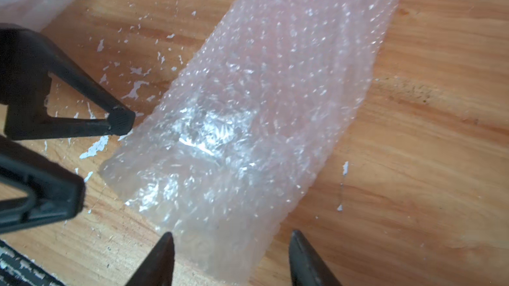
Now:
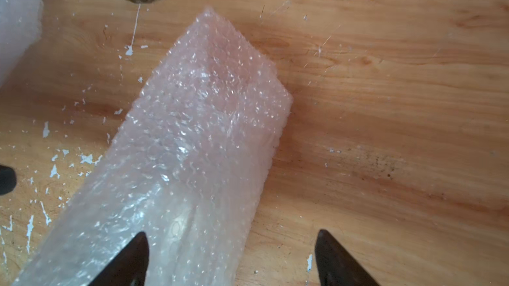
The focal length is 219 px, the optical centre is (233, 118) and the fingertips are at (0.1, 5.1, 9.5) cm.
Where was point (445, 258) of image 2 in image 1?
[480, 173]
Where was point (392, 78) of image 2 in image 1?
[428, 26]
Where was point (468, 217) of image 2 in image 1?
[502, 140]
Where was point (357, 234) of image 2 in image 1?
[393, 147]
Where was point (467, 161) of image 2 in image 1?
[500, 95]
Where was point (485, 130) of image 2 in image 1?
out of view
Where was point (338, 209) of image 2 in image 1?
[375, 126]
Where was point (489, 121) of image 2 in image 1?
out of view
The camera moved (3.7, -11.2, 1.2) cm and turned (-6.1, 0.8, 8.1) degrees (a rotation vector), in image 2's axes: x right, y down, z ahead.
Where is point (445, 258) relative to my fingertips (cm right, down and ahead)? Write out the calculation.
In image 1: (480, 173)
Lens distortion: small
Without the rotation = (480, 173) rotated by (6.1, -0.8, -8.1) degrees = (474, 114)
Parallax in y = 114 - 258 = -144 px
Pixels from centre = 114 - 118 = -4 px
Depth = (focal length * move down - pixels from centre * move ahead) / parallax = (219 * (-11.2) - (-4) * 1.2) / (-144) = (-2452.8 - (-4.8)) / (-144) = -2448 / (-144) = 17.0 cm
Right of the camera ≈ 16.5 cm
Down from the camera ≈ 10.2 cm
Offset = (right, down, depth) - fingertips = (16.5, 10.2, 17.0) - (0.1, 5.1, 9.5) = (16.4, 5.1, 7.5) cm
Between the fingers? no
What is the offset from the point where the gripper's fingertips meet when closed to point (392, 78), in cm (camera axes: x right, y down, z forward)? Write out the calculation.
In image 1: (428, 26)
Lens distortion: small
Without the rotation = (428, 26) rotated by (6.1, -0.8, -8.1) degrees = (417, -30)
Parallax in y = -30 - 78 = -108 px
Pixels from centre = -30 - 118 = -148 px
Depth = (focal length * move down - pixels from centre * move ahead) / parallax = (219 * (-11.2) - (-148) * 1.2) / (-108) = (-2452.8 - (-177.6)) / (-108) = -2275.2 / (-108) = 21.1 cm
Right of the camera ≈ 15.4 cm
Down from the camera ≈ -3.6 cm
Offset = (right, down, depth) - fingertips = (15.4, -3.6, 21.1) - (0.1, 5.1, 9.5) = (15.3, -8.7, 11.6) cm
Between the fingers? no
